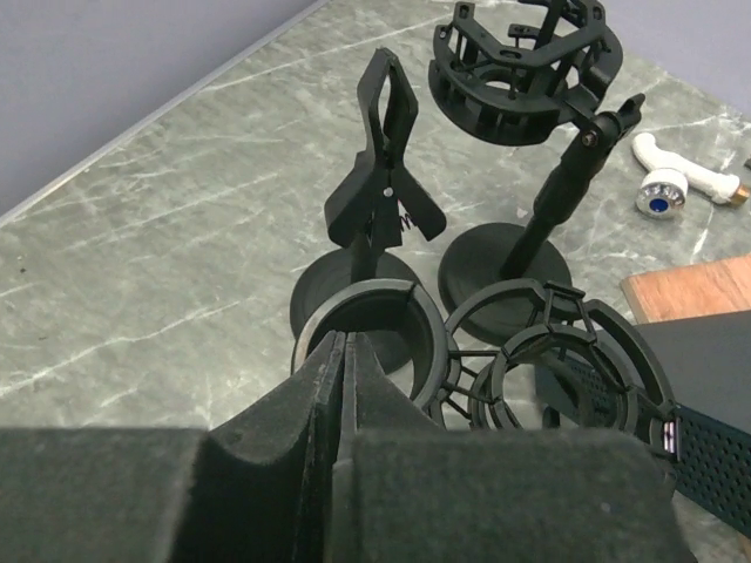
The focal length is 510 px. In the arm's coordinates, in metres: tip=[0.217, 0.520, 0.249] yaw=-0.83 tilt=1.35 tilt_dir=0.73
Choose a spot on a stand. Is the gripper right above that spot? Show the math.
Stand: at (378, 184)
Where the gripper would land: (351, 461)
Offset right in the image ≈ 0.012 m
Offset up in the image ≈ 0.078 m
Image right, in the arm's axes = (cos(yaw), sin(yaw)) = (cos(-0.83), sin(-0.83)) = (0.675, -0.738)
Image up, in the arm's axes = (-sin(yaw), cos(yaw)) = (0.738, 0.675)
Move = offset right · image right + offset up · image up = 0.012 · (0.675, -0.738) + 0.078 · (0.738, 0.675) = (0.066, 0.044) m
Target = tip + move = (0.217, 0.520) + (0.066, 0.044) = (0.283, 0.564) m
Length of the move = √(0.066² + 0.044²) = 0.079 m
Lined up (within 0.02 m)? 0.079 ≥ 0.02, so no
